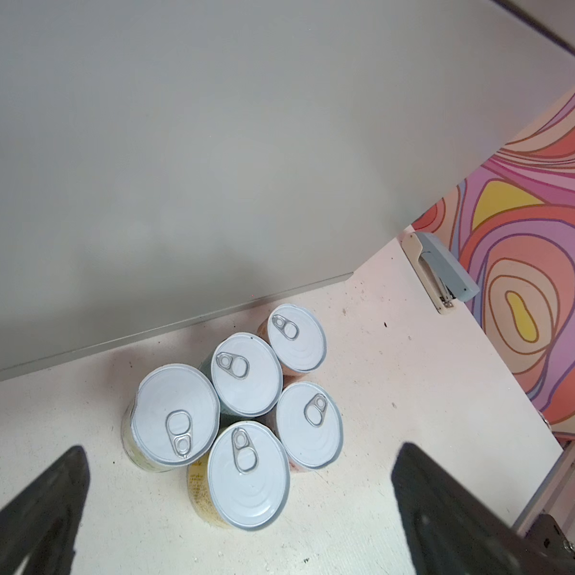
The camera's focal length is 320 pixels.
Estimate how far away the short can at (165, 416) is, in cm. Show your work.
Physical span ≈ 7.2 cm
Edges: (133, 399), (212, 441)
Span in pixels = √((212 − 133)² + (441 − 399)²) = 89 px
Distance = focal length × physical span / span in pixels = 320 × 7.2 / 89 = 25.9 cm
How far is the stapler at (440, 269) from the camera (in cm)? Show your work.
Physical span ≈ 13.3 cm
Edges: (418, 232), (458, 299)
Span in pixels = √((458 − 418)² + (299 − 232)²) = 78 px
Distance = focal length × physical span / span in pixels = 320 × 13.3 / 78 = 54.6 cm
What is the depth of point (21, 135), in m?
0.11
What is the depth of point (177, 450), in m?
0.25
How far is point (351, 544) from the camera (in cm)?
33.1
